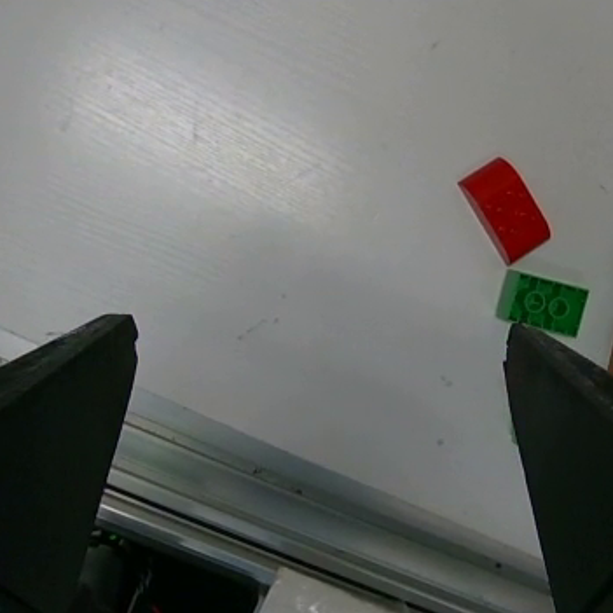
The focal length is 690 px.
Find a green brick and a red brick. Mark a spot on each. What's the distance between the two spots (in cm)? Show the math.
Green brick: pixel (540, 303), depth ≈ 42.3 cm
Red brick: pixel (505, 208), depth ≈ 42.1 cm
Offset in the image plane ≈ 6.2 cm
Depth offset = 42.3 - 42.1 = 0.2 cm
Distance = √(offset in the image plane² + depth offset²) = √(6.2² + 0.2²) = 6.2 cm
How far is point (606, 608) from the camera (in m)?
0.092
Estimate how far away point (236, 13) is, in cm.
41.4
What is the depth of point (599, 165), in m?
0.442
